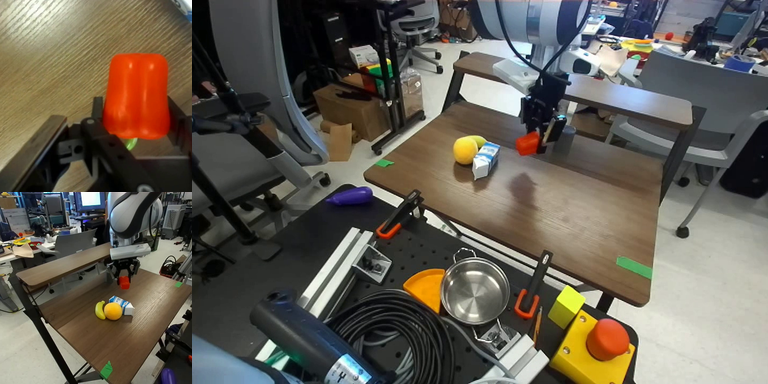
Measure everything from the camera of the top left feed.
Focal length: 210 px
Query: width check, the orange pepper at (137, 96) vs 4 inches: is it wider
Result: nope
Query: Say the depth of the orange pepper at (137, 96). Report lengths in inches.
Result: 5.6 inches
